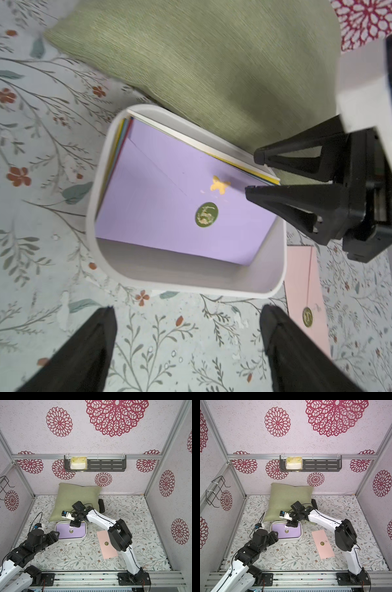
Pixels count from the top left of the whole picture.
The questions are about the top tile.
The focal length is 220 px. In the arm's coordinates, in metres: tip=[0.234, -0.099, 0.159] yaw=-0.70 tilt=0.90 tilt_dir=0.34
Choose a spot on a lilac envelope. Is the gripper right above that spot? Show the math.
Lilac envelope: at (167, 203)
Spot straight below the gripper: (112, 285)
Gap right in the image ≈ 0.029 m
Gap up in the image ≈ 0.070 m
Image right, in the arm's axes = (cos(yaw), sin(yaw)) = (cos(-0.70), sin(-0.70)) = (0.765, -0.644)
Image up, in the arm's axes = (-sin(yaw), cos(yaw)) = (0.644, 0.765)
Move = gap right · image right + gap up · image up = 0.029 · (0.765, -0.644) + 0.070 · (0.644, 0.765) = (0.067, 0.035) m
Goal = tip + move = (0.234, -0.099) + (0.067, 0.035) = (0.301, -0.064) m
Length of the move = √(0.067² + 0.035²) = 0.076 m
Lined up (within 0.02 m)? 0.076 ≥ 0.02, so no
